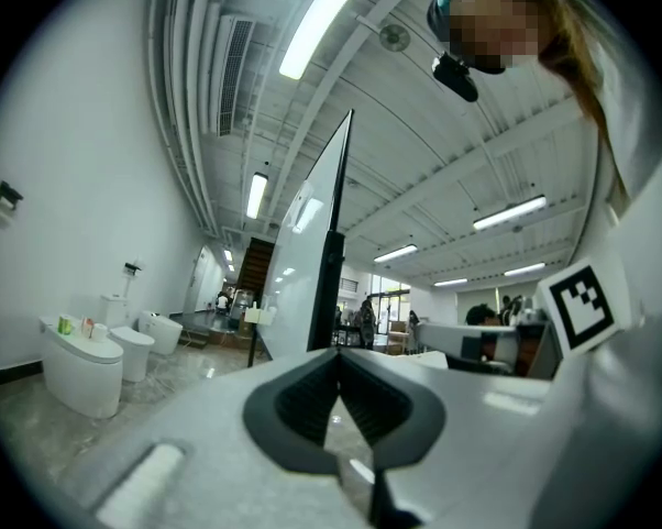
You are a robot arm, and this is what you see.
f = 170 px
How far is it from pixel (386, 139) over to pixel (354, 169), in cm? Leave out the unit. 56
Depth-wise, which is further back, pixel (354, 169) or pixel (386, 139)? pixel (354, 169)
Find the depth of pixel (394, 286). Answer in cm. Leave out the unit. 458
